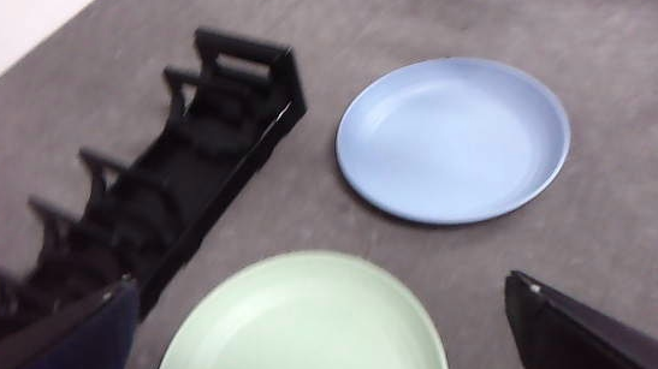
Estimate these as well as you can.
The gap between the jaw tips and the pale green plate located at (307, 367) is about three centimetres.
